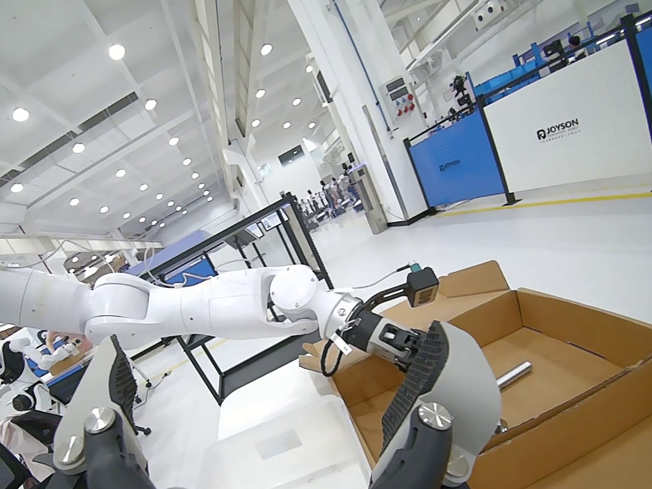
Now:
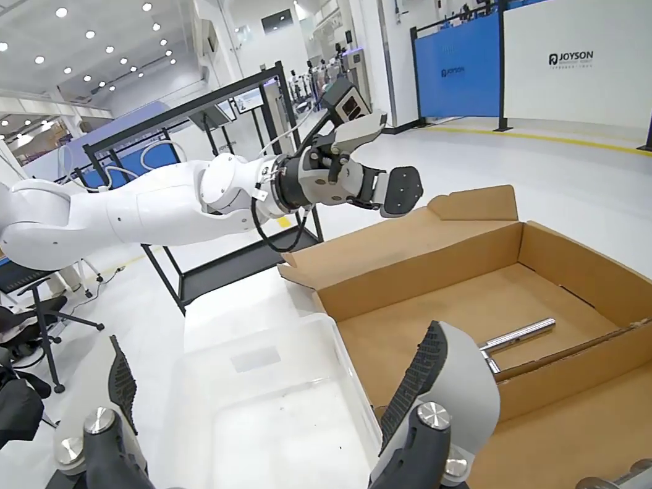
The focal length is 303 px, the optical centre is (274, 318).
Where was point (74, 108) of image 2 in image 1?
[131, 243]
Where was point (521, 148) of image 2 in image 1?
[536, 216]
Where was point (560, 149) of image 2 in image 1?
[571, 210]
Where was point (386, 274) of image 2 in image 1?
hidden
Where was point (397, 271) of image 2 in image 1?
hidden
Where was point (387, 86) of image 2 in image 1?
[392, 188]
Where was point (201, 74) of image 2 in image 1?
[233, 205]
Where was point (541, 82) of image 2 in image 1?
[535, 156]
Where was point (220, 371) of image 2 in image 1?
[247, 459]
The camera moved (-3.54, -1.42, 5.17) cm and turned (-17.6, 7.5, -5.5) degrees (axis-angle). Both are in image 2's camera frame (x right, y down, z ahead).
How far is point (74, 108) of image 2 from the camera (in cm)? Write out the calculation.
Same point in image 1: (131, 243)
Lens distortion: too large to triangulate
Depth: about 492.0 cm
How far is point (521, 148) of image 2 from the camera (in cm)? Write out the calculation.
Same point in image 1: (536, 216)
Lens distortion: too large to triangulate
Depth: about 243.5 cm
